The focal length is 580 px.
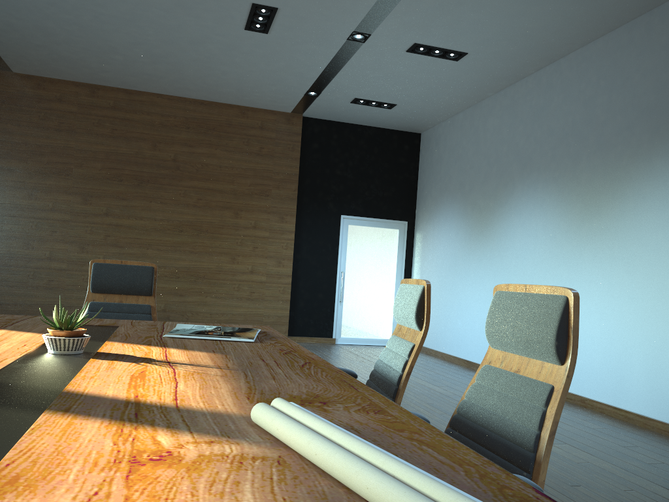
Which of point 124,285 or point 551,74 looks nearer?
point 124,285

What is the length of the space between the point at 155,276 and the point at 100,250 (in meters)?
5.53

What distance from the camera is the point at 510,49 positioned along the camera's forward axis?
6.29m

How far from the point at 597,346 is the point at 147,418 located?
534cm

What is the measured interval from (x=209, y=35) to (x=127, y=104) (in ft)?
9.10

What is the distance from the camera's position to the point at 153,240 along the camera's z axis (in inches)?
346

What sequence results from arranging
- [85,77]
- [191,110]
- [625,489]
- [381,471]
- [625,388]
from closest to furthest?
[381,471] < [625,489] < [625,388] < [85,77] < [191,110]

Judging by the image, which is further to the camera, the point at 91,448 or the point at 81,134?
the point at 81,134

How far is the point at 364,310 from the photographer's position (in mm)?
9863

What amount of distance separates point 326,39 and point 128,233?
4275 mm

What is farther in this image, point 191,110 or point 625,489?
point 191,110

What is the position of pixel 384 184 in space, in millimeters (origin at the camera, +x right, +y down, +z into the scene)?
(854, -1601, 9890)

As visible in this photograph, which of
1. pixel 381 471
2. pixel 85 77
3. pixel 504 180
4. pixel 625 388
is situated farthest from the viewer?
pixel 85 77

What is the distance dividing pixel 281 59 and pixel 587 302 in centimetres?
448

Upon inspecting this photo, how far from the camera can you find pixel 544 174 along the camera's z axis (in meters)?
6.60

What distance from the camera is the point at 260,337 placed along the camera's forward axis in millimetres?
2744

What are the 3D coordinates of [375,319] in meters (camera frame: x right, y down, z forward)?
(0.70, 0.72, 9.92)

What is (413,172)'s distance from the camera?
10.0 m

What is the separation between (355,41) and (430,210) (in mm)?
3692

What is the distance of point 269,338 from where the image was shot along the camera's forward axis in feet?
8.91

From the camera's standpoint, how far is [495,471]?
0.97 meters

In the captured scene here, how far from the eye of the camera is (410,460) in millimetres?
999

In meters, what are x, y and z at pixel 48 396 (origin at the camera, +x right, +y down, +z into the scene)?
(-0.64, 0.27, 1.30)
